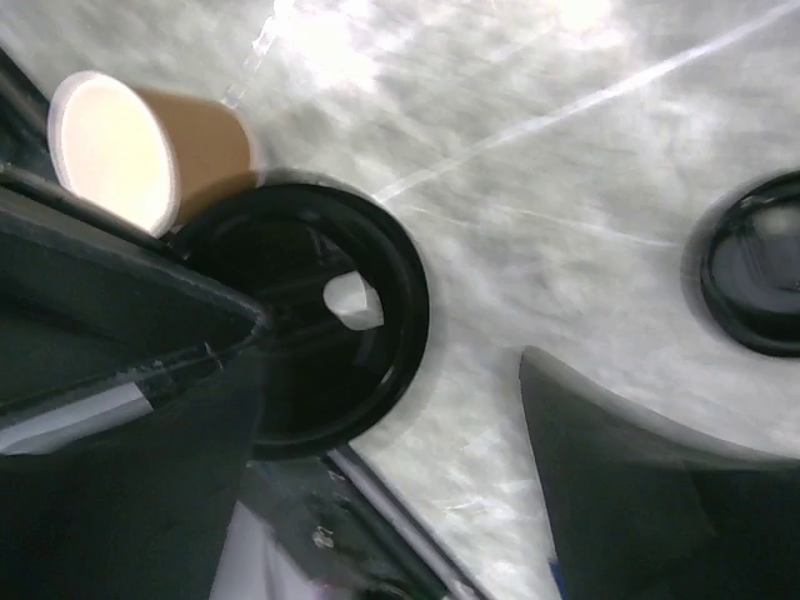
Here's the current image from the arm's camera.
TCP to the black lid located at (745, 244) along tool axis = 0.088 metres
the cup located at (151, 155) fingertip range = 0.192 metres
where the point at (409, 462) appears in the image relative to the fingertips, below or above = Below
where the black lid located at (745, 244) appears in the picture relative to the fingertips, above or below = Above
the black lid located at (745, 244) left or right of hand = Right
